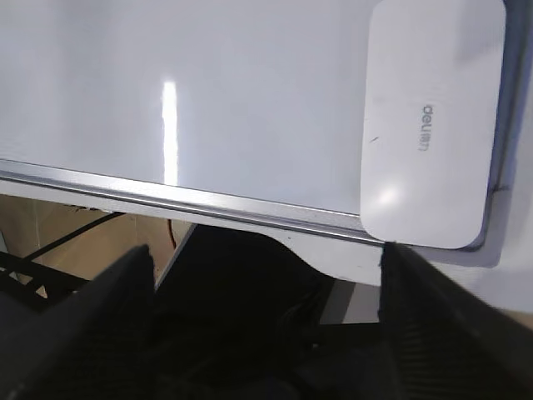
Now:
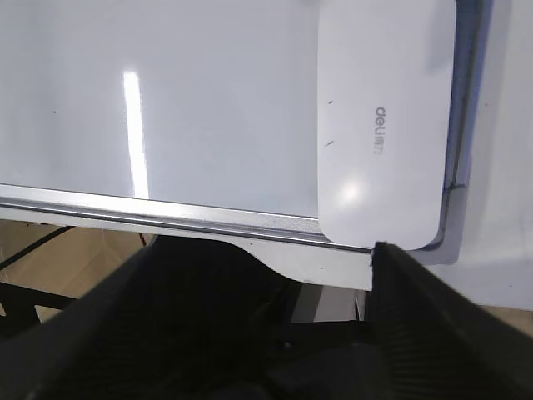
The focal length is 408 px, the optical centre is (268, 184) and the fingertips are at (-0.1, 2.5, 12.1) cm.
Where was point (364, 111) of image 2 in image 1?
[411, 108]
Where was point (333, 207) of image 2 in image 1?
[375, 204]
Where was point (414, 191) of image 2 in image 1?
[457, 190]
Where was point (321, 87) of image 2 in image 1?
[370, 83]
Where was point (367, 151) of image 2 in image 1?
[412, 148]
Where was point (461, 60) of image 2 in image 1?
[510, 64]
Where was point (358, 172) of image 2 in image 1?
[401, 170]
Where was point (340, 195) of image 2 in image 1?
[381, 193]
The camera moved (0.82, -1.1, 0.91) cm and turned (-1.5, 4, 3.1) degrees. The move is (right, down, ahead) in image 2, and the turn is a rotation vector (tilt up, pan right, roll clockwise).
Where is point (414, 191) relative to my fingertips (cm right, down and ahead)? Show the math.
Same point in image 1: (457, 190)
Lens distortion: small
Without the rotation = (457, 190) rotated by (1.5, -4, -3.1) degrees = (423, 170)
Parallax in y = 170 - 191 = -21 px
Pixels from centre = 170 - 184 = -14 px
Depth = (focal length * move down - pixels from centre * move ahead) / parallax = (408 * (-1.1) - (-14) * 0.91) / (-21) = (-448.8 - (-12.74)) / (-21) = -436.06 / (-21) = 20.8 cm
Right of the camera = (x - centre x) * depth / focal length = (414 - 268) * 20.8 / 408 = 7.4 cm
Down from the camera = (y - centre y) * depth / focal length = (191 - 184) * 20.8 / 408 = 0.4 cm
Offset = (right, down, depth) - fingertips = (7.4, 0.4, 20.8) - (-0.1, 2.5, 12.1) = (7.5, -2.1, 8.7) cm
Between the fingers? no
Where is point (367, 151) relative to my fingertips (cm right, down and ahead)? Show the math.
Same point in image 1: (412, 148)
Lens distortion: small
Without the rotation = (412, 148) rotated by (1.5, -4, -3.1) degrees = (379, 131)
Parallax in y = 131 - 151 = -20 px
Pixels from centre = 131 - 184 = -53 px
Depth = (focal length * move down - pixels from centre * move ahead) / parallax = (408 * (-1.1) - (-53) * 0.91) / (-20) = (-448.8 - (-48.23)) / (-20) = -400.57 / (-20) = 20.0 cm
Right of the camera = (x - centre x) * depth / focal length = (367 - 268) * 20.0 / 408 = 4.9 cm
Down from the camera = (y - centre y) * depth / focal length = (151 - 184) * 20.0 / 408 = -1.6 cm
Offset = (right, down, depth) - fingertips = (4.9, -1.6, 20.0) - (-0.1, 2.5, 12.1) = (5.0, -4.1, 7.9) cm
Between the fingers? no
